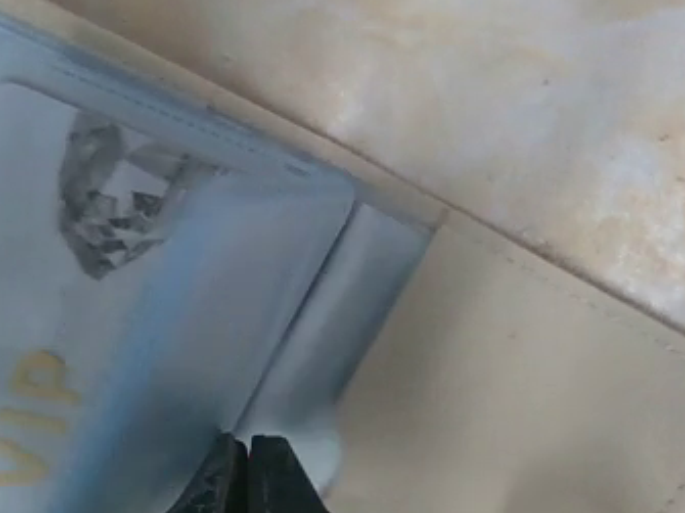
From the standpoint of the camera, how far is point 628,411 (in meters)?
0.15

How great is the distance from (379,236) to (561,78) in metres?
0.04

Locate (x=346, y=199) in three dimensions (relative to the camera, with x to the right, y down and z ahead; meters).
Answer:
(0.000, -0.009, 0.148)

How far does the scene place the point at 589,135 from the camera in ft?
0.47

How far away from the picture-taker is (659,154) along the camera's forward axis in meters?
0.14

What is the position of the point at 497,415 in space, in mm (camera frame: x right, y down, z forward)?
(26, 28, 153)

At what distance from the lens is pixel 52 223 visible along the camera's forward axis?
138 millimetres

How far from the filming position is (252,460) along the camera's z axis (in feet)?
0.41

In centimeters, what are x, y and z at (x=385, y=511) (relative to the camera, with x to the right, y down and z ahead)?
(0.8, 4.6, 15.8)

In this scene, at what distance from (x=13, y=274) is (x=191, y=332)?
3.0 centimetres

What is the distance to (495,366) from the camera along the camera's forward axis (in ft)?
0.50

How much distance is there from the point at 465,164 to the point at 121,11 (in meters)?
0.06

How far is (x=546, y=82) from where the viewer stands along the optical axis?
5.66 inches

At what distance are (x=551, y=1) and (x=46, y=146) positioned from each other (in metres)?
0.08

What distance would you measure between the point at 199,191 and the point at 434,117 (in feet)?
0.13

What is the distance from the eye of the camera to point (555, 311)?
5.87 inches

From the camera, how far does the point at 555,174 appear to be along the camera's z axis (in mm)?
146
